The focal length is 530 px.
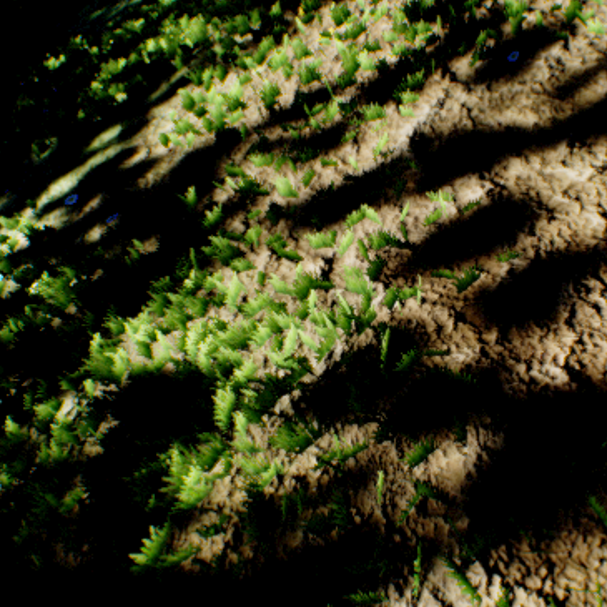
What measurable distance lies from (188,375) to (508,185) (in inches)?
50.8

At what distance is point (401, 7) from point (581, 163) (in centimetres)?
150

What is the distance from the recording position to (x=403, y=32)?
8.49 ft

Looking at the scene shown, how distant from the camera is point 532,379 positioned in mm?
1362

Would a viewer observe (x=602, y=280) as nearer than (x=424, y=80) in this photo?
Yes

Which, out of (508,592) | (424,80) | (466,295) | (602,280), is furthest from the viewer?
(424,80)

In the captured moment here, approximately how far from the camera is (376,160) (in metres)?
2.23

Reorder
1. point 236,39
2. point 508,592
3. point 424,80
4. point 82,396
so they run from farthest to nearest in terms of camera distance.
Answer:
point 236,39 → point 424,80 → point 82,396 → point 508,592

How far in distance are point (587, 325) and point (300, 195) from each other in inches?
53.4

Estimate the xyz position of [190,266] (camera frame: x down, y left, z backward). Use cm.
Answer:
(-15, 45, -234)

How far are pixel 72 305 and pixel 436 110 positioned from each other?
1.83 metres

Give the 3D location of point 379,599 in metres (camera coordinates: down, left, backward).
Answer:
(0.68, -0.18, -1.22)

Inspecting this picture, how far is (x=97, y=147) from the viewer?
3561mm

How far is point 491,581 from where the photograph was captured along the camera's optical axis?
114cm

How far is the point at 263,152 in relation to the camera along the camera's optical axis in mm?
2654

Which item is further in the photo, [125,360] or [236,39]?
[236,39]

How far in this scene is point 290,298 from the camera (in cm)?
199

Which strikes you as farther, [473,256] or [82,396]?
[82,396]

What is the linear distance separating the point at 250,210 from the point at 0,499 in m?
1.40

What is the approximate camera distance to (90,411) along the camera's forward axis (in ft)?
6.59

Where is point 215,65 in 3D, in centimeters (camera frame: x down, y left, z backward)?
(-146, 51, -340)

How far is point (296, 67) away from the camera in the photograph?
298 cm

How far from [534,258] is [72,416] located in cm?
175
